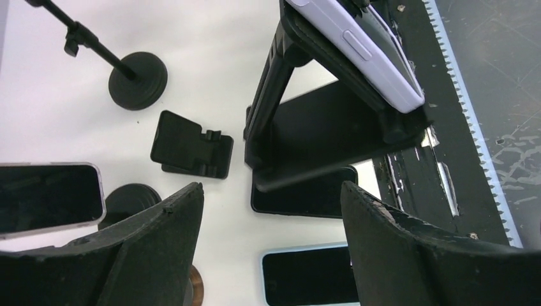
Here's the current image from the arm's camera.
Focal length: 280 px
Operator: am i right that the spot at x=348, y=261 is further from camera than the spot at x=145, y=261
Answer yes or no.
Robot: yes
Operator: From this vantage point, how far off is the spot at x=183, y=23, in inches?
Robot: 20.3 inches
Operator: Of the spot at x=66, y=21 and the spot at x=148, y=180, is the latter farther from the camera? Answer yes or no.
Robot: yes
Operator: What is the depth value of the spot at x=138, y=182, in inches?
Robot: 18.0 inches
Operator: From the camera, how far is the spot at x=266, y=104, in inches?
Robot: 6.2 inches
